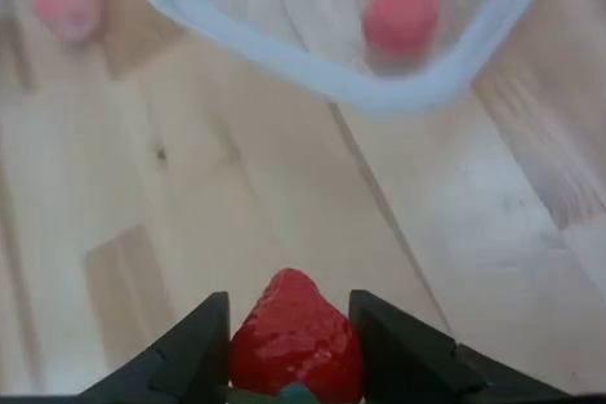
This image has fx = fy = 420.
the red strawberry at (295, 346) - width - 25 mm
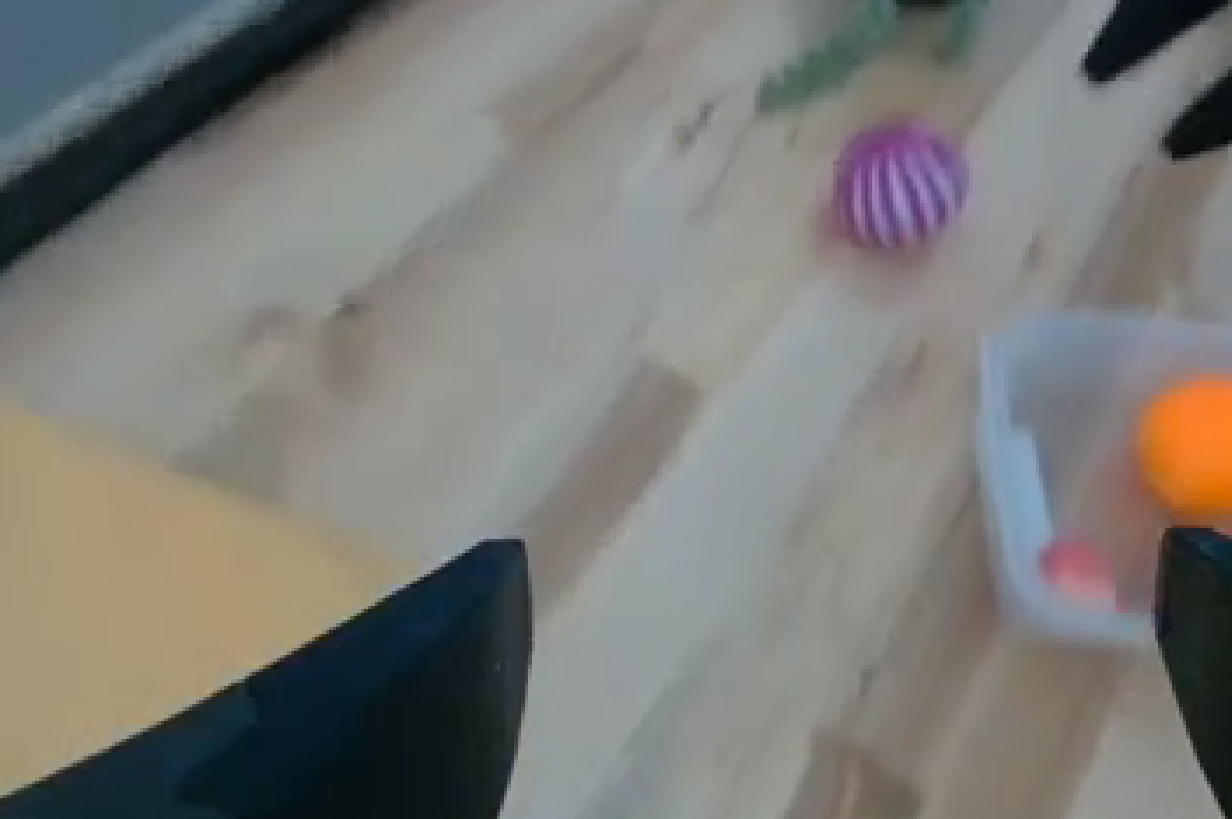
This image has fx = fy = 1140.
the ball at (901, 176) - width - 53 mm
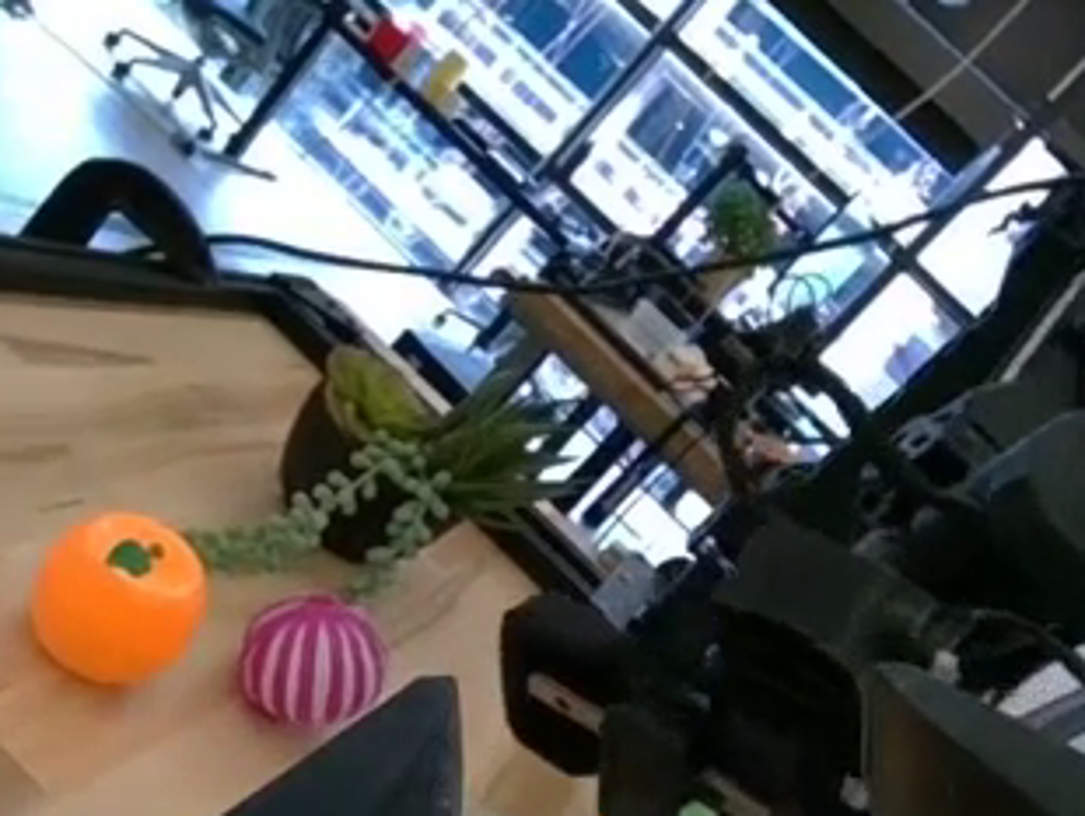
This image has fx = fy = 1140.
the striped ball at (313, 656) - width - 52 mm
